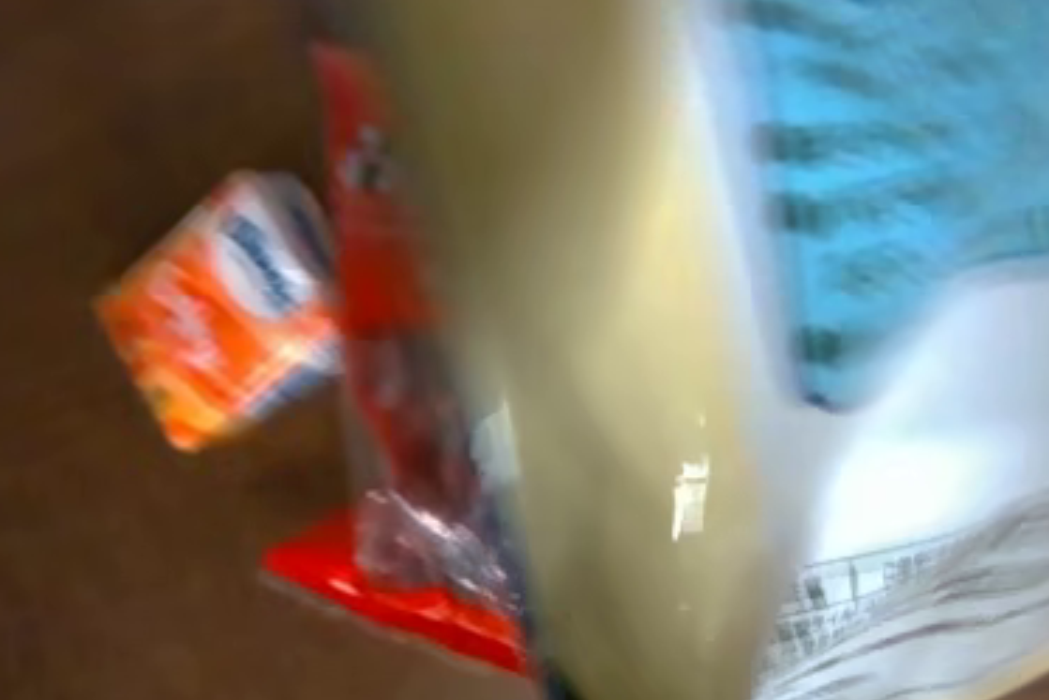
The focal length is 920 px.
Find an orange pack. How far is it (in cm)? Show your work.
Position in the image: (215, 313)
Endpoints: (183, 219), (286, 397)
Size in the image = sqrt((286 - 183)^2 + (397 - 219)^2) = 206 px
True size ≈ 6.0 cm
Depth = focal length * true size / size in the image = 920 * 6.0 / 206 = 26.8 cm
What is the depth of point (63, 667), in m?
0.334
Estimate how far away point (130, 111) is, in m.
0.299
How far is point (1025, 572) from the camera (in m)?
0.228
